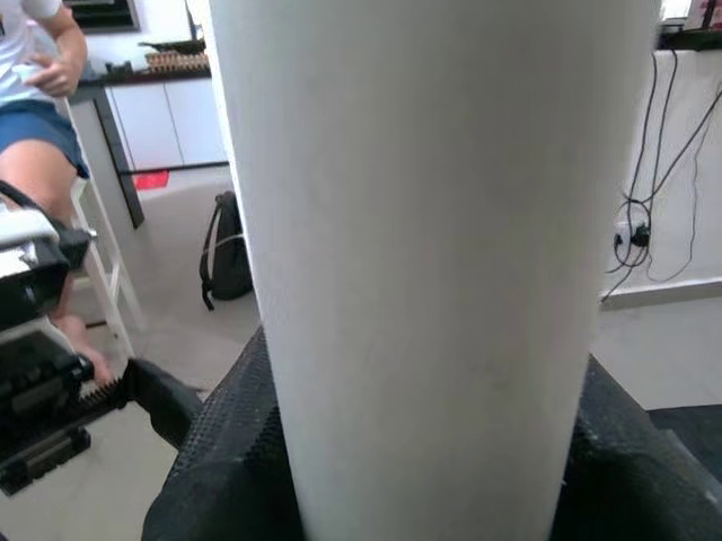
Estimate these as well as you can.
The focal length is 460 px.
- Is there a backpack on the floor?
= Yes, there is.
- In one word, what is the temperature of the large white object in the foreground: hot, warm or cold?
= Indeterminable
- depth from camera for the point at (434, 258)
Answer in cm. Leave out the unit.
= 5.1
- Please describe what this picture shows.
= A large, smooth white object fills the centre of the view between dark gripper parts, with an indoor room behind it containing a seated person on the left and hanging black cables on the right.
